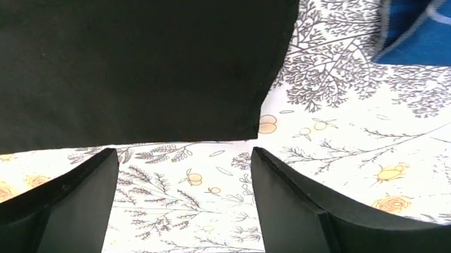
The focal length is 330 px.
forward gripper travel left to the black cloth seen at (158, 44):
4 centimeters
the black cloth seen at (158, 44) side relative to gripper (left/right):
left
